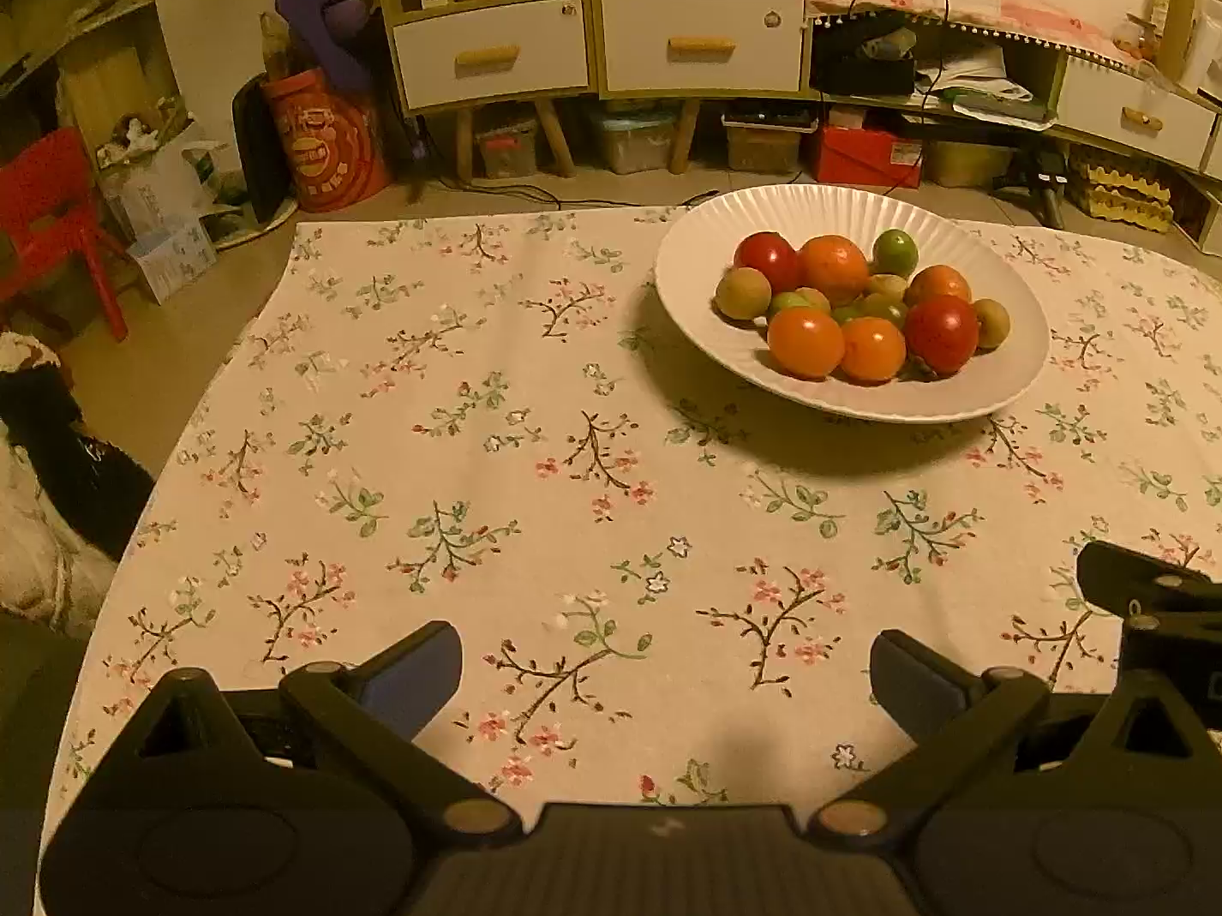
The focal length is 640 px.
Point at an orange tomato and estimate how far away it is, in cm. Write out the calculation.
Pixel: (802, 337)
Endpoints: (805, 308), (805, 377)
Span in pixels = 377 - 308 = 69 px
True span ~ 3.0 cm
Depth = focal length * true span / span in pixels = 640 * 3.0 / 69 = 27.8 cm
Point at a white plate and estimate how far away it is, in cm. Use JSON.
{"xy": [702, 240], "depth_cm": 33.5}
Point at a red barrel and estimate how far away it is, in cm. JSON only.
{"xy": [331, 135], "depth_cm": 106.8}
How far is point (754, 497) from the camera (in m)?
0.272
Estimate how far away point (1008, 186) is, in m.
1.168
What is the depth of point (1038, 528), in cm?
25.2
